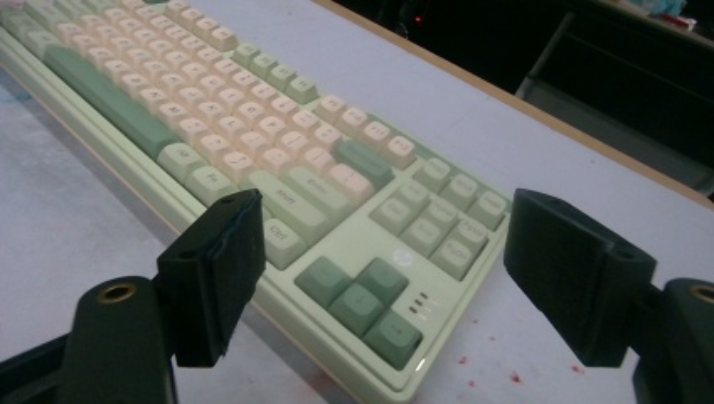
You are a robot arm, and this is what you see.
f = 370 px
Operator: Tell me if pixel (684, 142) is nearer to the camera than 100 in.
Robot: yep
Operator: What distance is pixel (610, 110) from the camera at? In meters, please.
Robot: I'd estimate 1.41 m.
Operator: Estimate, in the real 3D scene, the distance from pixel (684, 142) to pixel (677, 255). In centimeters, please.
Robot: About 141 cm.
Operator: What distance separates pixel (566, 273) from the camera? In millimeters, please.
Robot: Around 78 mm.
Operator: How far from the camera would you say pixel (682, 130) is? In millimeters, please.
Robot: Its depth is about 1313 mm.
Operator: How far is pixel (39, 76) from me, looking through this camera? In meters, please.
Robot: Estimated at 0.22 m.
